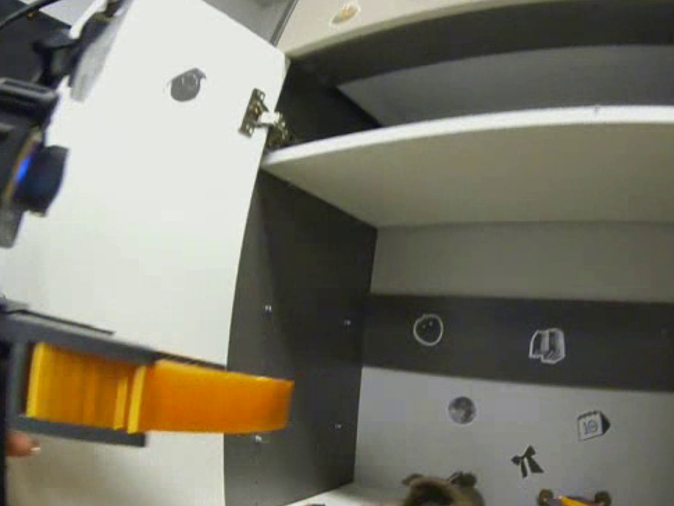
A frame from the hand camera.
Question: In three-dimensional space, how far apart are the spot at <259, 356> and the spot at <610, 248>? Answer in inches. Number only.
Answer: 17.1

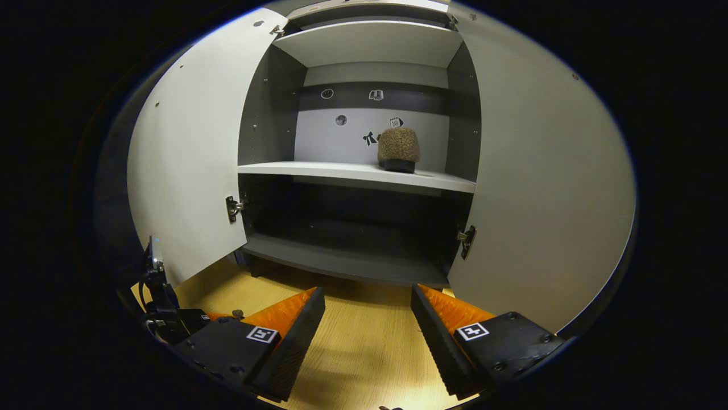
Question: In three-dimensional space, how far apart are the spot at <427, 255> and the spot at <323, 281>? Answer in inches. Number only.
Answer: 10.7

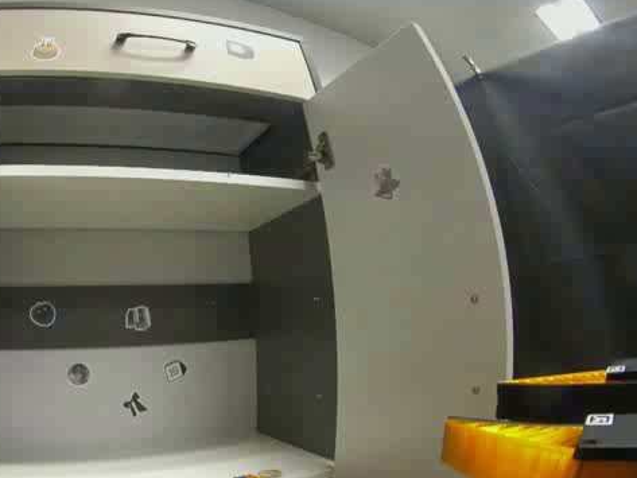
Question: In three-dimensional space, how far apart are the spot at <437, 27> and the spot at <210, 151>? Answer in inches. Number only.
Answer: 92.3

